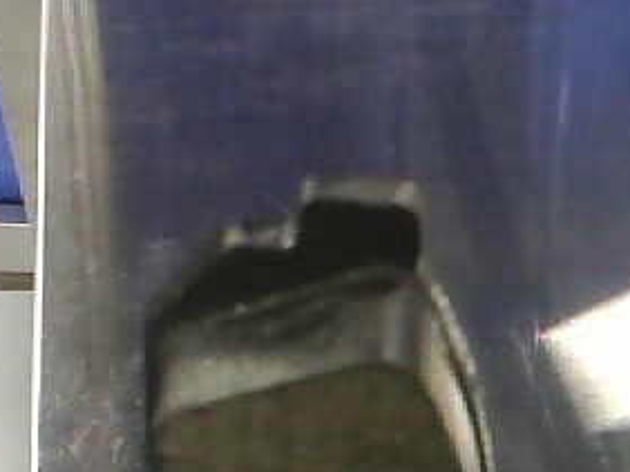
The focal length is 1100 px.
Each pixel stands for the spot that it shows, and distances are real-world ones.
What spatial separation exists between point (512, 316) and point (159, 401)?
10.34 inches

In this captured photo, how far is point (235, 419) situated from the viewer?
0.327 feet

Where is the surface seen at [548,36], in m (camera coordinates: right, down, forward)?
(0.089, -0.076, 0.425)

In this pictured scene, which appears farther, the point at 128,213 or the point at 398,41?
the point at 398,41

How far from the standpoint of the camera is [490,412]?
327 mm

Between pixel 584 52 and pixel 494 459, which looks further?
pixel 584 52

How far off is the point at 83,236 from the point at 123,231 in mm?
13

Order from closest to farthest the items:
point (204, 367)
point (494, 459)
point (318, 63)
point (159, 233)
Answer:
1. point (204, 367)
2. point (494, 459)
3. point (159, 233)
4. point (318, 63)

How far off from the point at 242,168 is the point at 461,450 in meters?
0.280

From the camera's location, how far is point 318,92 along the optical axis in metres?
0.400

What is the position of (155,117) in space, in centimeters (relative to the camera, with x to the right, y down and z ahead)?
(-5.6, -4.1, 38.7)

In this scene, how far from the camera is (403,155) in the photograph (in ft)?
1.282

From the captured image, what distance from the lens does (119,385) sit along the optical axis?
32.1cm

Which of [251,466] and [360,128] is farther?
[360,128]

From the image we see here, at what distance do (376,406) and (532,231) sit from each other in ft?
0.929

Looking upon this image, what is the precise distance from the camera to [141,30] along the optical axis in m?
0.411

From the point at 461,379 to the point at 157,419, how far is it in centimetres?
2.9

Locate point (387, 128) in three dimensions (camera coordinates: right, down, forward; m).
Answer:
(0.026, -0.038, 0.396)

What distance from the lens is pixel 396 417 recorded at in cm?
9.8

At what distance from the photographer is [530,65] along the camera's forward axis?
0.416 m

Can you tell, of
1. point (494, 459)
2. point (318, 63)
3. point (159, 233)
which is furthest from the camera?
point (318, 63)

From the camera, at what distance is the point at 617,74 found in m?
0.416

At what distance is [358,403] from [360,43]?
0.329 m
